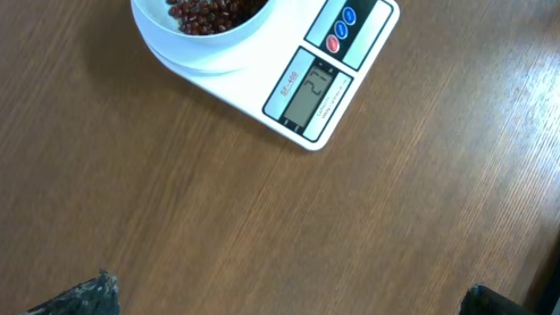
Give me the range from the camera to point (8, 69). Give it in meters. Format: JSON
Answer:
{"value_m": 0.376}
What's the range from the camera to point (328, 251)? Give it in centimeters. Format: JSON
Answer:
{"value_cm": 32.4}
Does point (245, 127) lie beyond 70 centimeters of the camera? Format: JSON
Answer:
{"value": false}
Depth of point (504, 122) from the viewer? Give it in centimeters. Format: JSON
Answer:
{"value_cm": 32.2}
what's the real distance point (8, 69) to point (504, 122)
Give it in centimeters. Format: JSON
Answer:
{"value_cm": 47.6}
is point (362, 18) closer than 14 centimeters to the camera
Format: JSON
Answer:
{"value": false}
